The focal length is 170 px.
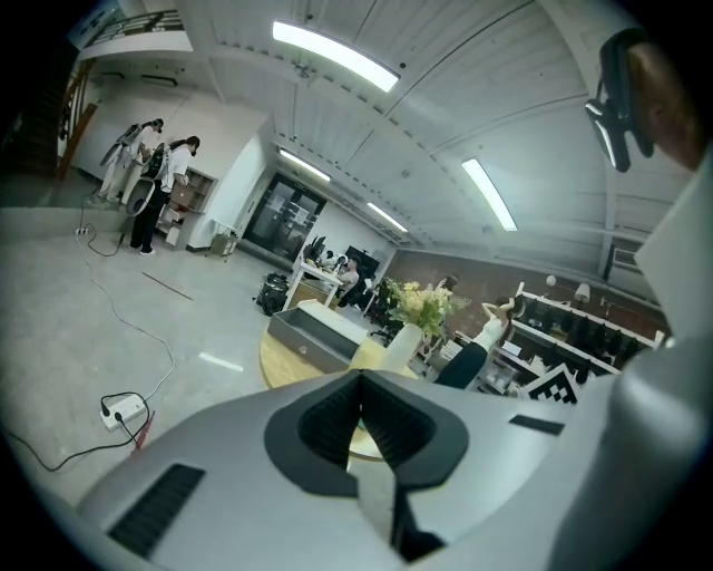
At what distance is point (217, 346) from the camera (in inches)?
40.03

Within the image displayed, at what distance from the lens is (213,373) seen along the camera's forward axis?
0.798m

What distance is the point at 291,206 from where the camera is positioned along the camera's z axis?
13.214ft

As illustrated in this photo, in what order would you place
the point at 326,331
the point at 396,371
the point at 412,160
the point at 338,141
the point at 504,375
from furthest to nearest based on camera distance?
the point at 338,141, the point at 412,160, the point at 504,375, the point at 326,331, the point at 396,371

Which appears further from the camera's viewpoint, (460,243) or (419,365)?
(460,243)

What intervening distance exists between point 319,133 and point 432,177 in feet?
6.936

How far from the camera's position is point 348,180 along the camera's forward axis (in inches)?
135.78

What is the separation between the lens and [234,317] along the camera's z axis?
4.849 feet

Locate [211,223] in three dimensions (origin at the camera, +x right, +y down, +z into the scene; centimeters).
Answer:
(-263.3, -113.8, 237.7)

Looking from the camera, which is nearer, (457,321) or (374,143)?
(374,143)

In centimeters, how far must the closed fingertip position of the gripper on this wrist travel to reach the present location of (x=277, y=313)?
38.5

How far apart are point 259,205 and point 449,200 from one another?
4.378 m

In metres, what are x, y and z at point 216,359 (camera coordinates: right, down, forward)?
(-0.965, 0.505, 0.908)

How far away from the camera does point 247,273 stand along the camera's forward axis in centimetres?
283.8

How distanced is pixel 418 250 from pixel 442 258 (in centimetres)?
96.2

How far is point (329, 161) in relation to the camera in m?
3.154

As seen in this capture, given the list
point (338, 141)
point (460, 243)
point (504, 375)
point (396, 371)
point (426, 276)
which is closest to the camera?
point (396, 371)

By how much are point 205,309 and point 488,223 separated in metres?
4.144

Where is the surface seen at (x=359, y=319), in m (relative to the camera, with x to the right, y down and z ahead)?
(0.058, 0.796, 3.989)

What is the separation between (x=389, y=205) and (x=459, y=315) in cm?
298.6

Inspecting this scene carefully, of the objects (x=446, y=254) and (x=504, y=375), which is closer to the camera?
(x=504, y=375)

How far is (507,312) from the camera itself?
151.3 cm

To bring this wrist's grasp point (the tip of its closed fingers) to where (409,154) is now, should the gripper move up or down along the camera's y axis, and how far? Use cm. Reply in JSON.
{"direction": "up", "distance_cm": 194.0}

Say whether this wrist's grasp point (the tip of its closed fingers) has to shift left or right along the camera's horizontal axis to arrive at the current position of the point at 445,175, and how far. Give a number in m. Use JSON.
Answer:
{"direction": "right", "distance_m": 1.272}

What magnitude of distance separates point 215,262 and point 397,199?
3.829 metres

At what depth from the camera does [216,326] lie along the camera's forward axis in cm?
119.2

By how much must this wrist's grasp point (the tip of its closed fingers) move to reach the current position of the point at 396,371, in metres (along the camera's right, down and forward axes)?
(0.104, 0.191, 0.334)
